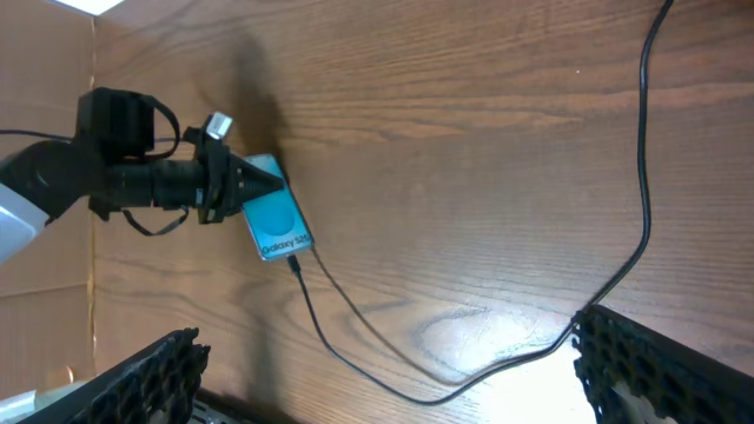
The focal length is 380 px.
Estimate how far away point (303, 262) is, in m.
0.515
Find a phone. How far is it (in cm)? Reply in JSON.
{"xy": [278, 229], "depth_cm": 48.9}
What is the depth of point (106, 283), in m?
0.822
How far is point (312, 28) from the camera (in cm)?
50.5
